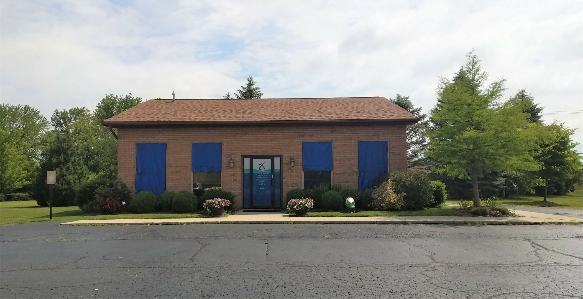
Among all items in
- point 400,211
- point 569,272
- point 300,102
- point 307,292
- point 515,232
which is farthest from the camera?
point 300,102

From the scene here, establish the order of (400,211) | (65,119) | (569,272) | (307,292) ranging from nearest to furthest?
(307,292) < (569,272) < (400,211) < (65,119)

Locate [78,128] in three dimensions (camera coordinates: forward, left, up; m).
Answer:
(53.16, 27.49, 2.69)

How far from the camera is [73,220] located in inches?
569

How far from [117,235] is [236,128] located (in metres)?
8.33

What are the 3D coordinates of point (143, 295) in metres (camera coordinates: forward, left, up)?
(5.41, 1.94, -1.92)

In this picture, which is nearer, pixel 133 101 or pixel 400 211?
pixel 400 211

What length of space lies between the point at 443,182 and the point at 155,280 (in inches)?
1244

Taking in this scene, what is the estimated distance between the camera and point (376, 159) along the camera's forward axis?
59.6 ft

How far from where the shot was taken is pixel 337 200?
54.1ft

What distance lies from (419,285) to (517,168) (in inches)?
470

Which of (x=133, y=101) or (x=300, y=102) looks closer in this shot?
(x=300, y=102)

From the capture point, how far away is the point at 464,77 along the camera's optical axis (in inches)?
652

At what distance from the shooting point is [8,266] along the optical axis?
7340 millimetres

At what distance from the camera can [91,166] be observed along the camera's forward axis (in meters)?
45.1

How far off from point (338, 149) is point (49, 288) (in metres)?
13.7

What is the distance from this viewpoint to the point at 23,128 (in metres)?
54.8

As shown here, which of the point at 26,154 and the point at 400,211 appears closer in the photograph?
the point at 400,211

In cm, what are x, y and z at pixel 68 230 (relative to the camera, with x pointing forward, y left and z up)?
(1202, 651, -236)

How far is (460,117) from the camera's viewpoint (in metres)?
15.8

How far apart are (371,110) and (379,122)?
5.63 ft

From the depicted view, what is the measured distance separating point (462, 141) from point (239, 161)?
29.9ft

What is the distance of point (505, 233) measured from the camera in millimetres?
11016
